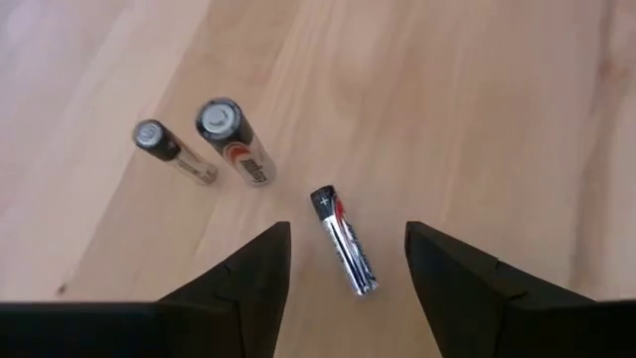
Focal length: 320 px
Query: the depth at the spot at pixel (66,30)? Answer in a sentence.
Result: From the look of it, the spot at pixel (66,30) is 6.8 inches from the camera.
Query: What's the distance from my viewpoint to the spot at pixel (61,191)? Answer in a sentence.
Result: Relative to the camera, the spot at pixel (61,191) sits at a depth of 5.8 inches.
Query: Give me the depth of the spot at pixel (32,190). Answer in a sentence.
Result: Looking through the camera, the spot at pixel (32,190) is about 5.8 inches away.
